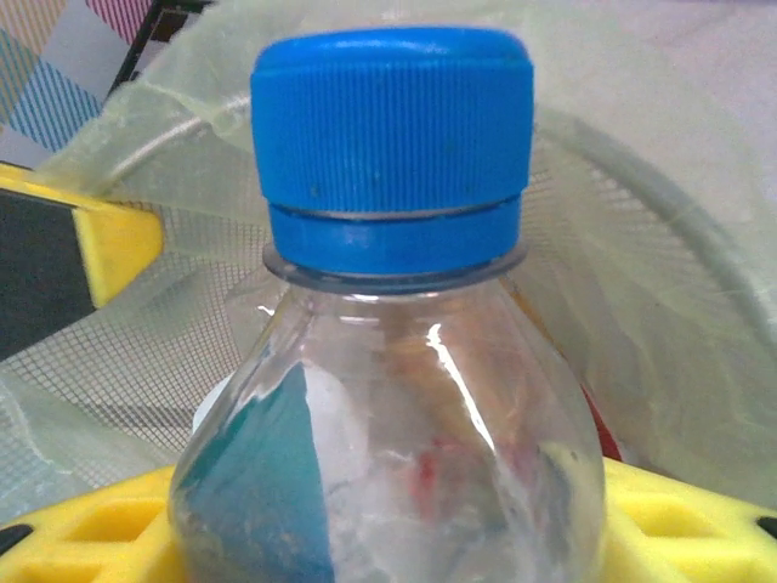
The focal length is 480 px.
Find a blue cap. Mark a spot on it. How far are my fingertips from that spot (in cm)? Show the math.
Where the fingertips would meet: pixel (390, 473), depth ≈ 9.3 cm
Blue cap: pixel (391, 147), depth ≈ 5.5 cm
Ahead = object depth − fingertip depth = 5.5 − 9.3 = -3.8 cm
Right of the fingertips ≈ 0.0 cm
Down from the fingertips ≈ -5.2 cm
Straight-line distance = √(ahead² + right² + down²) = √((-3.8)² + 0.0² + (-5.2)²) = 6.4 cm
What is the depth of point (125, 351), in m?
0.214
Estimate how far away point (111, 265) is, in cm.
16.5
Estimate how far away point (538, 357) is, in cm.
7.1
